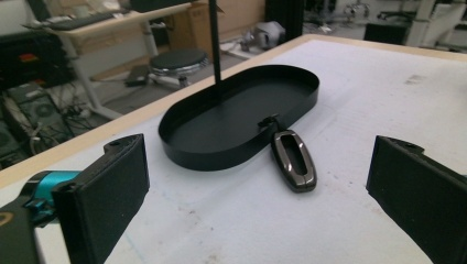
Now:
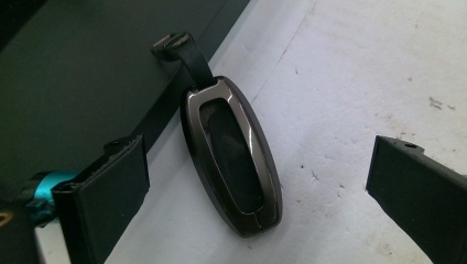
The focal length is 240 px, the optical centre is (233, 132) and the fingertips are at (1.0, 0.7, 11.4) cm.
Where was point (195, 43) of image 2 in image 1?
[282, 116]
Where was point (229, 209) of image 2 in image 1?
[289, 175]
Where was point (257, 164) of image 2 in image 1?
[304, 158]
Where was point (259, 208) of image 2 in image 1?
[305, 174]
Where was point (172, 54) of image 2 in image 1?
[271, 118]
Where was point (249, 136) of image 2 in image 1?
[301, 147]
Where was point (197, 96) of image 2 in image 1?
[279, 133]
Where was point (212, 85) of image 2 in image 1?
[286, 131]
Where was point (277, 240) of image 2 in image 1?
[314, 198]
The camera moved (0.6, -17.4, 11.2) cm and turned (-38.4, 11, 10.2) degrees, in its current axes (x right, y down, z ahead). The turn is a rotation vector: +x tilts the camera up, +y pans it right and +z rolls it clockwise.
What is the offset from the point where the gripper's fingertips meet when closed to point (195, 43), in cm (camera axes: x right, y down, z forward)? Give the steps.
Same point in image 1: (282, 116)
Lens distortion: small
Corrected for the turn = (282, 116) rotated by (38.4, -11, -10.2) degrees = (219, -90)
Parallax in y = -90 - 43 = -133 px
Pixels from centre = -90 - 132 = -222 px
Depth = (focal length · move down - pixels from centre · move ahead) / parallax = (240 · (-17.4) - (-222) · 11.2) / (-133) = (-4176 - (-2486.4)) / (-133) = -1689.6 / (-133) = 12.7 cm
Right of the camera = (x - centre x) · depth / focal length = (195 - 233) · 12.7 / 240 = -2.0 cm
Down from the camera = (y - centre y) · depth / focal length = (43 - 132) · 12.7 / 240 = -4.7 cm
From the fingertips = (right, down, depth) - fingertips = (-2.0, -4.7, 12.7) - (1.0, 0.7, 11.4) = (-3.0, -5.4, 1.3) cm
Would closing now pinch that exact spot? no
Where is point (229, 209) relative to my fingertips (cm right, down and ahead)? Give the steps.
Same point in image 1: (289, 175)
Lens distortion: small
Corrected for the turn = (289, 175) rotated by (38.4, -11, -10.2) degrees = (236, -3)
Parallax in y = -3 - 209 = -212 px
Pixels from centre = -3 - 132 = -135 px
Depth = (focal length · move down - pixels from centre · move ahead) / parallax = (240 · (-17.4) - (-135) · 11.2) / (-212) = (-4176 - (-1512)) / (-212) = -2664 / (-212) = 12.6 cm
Right of the camera = (x - centre x) · depth / focal length = (229 - 233) · 12.6 / 240 = -0.2 cm
Down from the camera = (y - centre y) · depth / focal length = (209 - 132) · 12.6 / 240 = 4.0 cm
From the fingertips = (right, down, depth) - fingertips = (-0.2, 4.0, 12.6) - (1.0, 0.7, 11.4) = (-1.2, 3.3, 1.2) cm
Would closing now pinch that exact spot? no
